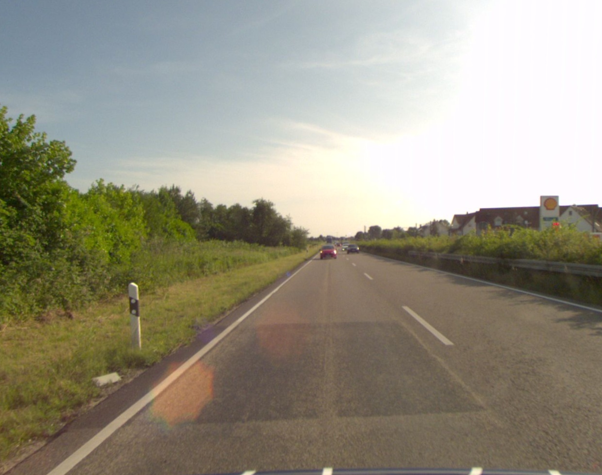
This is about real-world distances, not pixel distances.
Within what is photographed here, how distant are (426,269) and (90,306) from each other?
16.6 m

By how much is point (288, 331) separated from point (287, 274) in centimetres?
1640

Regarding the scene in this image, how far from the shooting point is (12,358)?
745 cm

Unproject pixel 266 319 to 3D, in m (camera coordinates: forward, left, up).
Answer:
(9.83, 0.73, -1.85)

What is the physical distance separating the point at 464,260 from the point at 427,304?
37.4 ft

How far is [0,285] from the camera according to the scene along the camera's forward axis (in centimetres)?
1117

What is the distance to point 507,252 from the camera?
15.3 m

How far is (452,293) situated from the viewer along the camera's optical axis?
1286 cm

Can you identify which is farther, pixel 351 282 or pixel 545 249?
pixel 351 282

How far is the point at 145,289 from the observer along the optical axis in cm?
1686

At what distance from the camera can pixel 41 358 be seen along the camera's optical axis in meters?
7.58

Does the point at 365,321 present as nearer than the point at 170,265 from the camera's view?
Yes

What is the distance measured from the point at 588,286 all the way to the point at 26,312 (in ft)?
44.0

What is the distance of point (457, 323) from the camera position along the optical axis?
329 inches

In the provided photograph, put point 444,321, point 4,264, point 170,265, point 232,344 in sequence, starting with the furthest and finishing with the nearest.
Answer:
point 170,265 > point 4,264 > point 444,321 > point 232,344

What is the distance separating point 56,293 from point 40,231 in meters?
2.68

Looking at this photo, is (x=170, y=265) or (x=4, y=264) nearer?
(x=4, y=264)

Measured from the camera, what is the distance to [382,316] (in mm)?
9597

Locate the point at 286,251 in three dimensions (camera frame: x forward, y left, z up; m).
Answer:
(68.80, 1.89, -2.23)

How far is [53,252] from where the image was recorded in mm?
13451

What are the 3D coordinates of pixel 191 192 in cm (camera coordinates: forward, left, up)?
(6706, 1599, 665)

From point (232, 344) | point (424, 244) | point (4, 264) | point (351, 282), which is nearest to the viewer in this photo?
point (232, 344)

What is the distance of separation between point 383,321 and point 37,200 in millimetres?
11178
